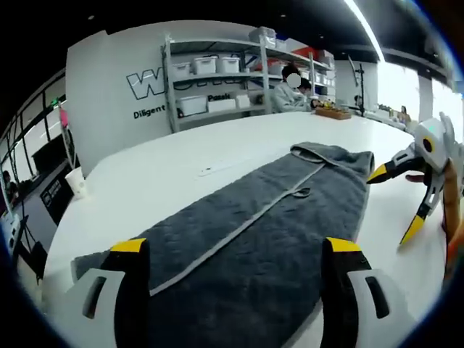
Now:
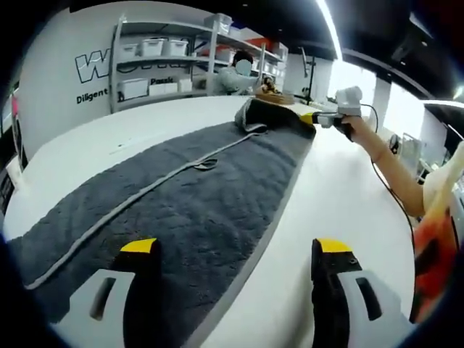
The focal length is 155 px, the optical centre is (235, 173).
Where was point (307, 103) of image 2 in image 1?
[362, 114]
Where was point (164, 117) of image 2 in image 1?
[241, 139]
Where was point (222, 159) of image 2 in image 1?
[313, 187]
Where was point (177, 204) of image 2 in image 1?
[286, 228]
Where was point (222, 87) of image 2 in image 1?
[279, 102]
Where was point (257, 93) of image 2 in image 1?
[315, 109]
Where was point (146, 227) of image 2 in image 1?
[265, 247]
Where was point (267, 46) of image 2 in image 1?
[313, 55]
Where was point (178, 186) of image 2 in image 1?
[283, 212]
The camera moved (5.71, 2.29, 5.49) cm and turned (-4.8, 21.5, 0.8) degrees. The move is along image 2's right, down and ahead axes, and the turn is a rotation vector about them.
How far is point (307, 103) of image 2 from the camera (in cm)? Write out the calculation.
In image 1: (362, 114)
Lens distortion: too large to triangulate
Estimated depth ≈ 187.2 cm
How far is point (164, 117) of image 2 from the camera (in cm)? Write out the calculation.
In image 1: (241, 139)
Lens distortion: too large to triangulate
Estimated depth ≈ 47.4 cm
